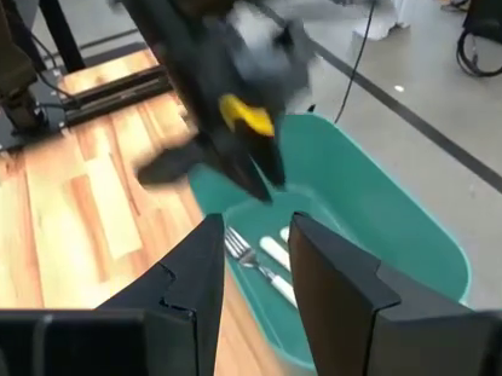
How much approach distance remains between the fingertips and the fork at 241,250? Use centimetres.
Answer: 32.4
